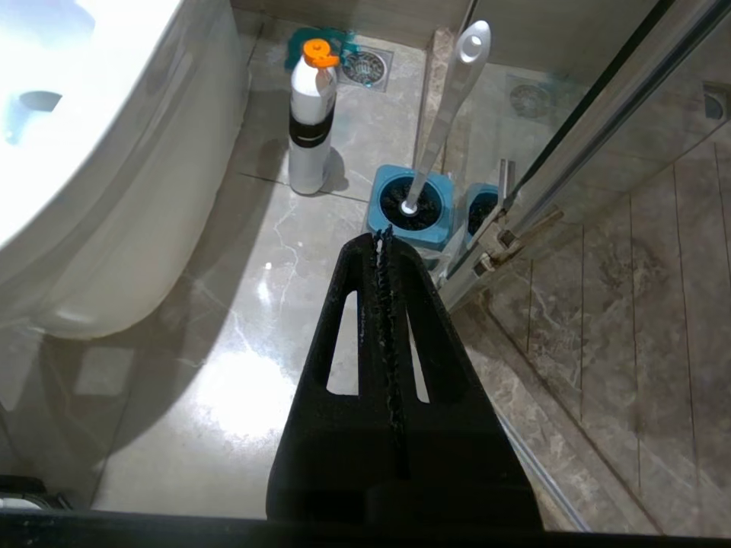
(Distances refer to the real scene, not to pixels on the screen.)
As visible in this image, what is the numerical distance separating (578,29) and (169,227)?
73.8 cm

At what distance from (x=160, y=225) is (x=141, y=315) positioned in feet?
0.520

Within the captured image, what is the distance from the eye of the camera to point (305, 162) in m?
0.721

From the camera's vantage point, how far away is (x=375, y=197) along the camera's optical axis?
620mm

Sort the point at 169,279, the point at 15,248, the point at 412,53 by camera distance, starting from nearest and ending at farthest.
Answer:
the point at 15,248 < the point at 169,279 < the point at 412,53

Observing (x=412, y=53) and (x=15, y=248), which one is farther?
(x=412, y=53)

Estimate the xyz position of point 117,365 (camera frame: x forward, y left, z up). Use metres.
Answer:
(0.655, 0.346, -0.128)

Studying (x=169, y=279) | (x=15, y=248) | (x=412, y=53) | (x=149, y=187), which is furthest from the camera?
(x=412, y=53)

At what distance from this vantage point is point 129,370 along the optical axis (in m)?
0.656

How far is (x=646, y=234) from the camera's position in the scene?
0.832 meters

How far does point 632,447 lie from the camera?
27.04 inches

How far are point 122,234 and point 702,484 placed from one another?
0.794 meters

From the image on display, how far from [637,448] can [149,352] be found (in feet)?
2.249

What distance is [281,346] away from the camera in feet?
2.284

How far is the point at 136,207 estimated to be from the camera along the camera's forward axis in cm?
48.4

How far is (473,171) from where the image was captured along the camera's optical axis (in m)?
0.817

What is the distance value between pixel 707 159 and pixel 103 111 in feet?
3.231

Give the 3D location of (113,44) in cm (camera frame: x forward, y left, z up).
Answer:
(37.0, 20.0, 18.2)

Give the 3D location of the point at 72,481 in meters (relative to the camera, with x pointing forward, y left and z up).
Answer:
(0.595, 0.376, -0.267)

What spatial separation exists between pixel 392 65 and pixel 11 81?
62.6 centimetres

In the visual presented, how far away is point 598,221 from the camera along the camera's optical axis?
82.3 cm

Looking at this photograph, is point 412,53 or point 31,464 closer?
point 31,464

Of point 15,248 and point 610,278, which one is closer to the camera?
point 15,248
